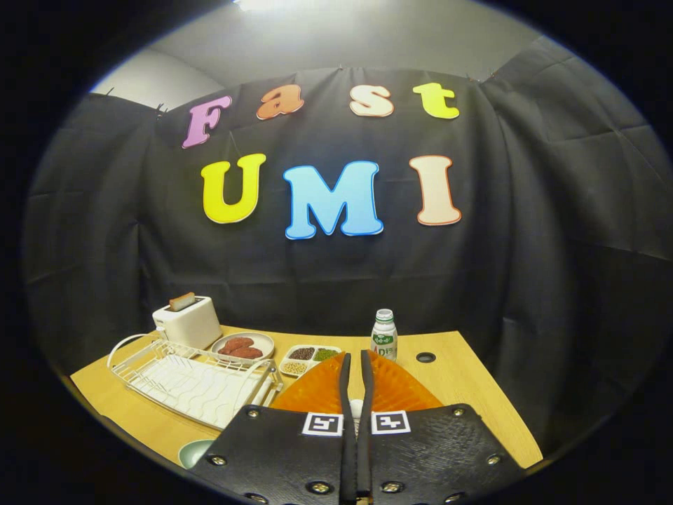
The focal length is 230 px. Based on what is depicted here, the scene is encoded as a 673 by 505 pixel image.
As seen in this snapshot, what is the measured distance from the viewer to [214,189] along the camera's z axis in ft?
2.690

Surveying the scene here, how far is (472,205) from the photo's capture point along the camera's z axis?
70.6cm

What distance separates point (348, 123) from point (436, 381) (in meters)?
0.993

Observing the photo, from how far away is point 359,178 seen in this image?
76.9cm

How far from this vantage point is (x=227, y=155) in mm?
810

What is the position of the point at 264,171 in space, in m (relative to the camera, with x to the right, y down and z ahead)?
(-0.280, -0.355, 0.803)

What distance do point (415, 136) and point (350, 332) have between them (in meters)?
0.884

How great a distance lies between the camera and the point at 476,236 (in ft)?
2.335

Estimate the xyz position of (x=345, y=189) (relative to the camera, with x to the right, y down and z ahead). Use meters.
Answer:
(0.030, -0.252, 0.777)

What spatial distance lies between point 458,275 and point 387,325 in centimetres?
44.5

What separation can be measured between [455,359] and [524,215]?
1.980ft

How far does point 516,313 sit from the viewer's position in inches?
23.92

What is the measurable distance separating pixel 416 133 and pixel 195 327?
1.075 metres

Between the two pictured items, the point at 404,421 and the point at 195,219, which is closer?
the point at 404,421

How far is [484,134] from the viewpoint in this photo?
2.177 feet

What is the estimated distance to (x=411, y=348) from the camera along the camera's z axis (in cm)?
59.0

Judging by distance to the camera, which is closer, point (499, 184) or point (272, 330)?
point (499, 184)

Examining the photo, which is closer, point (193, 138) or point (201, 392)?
point (201, 392)

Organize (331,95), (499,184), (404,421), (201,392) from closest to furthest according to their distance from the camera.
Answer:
(404,421)
(201,392)
(499,184)
(331,95)

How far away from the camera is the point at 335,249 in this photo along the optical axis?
2.609 ft

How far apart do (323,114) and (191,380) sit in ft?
3.592

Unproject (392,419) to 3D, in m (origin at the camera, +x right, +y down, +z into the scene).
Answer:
(0.018, 0.067, 0.058)

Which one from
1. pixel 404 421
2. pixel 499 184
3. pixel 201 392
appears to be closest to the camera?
pixel 404 421
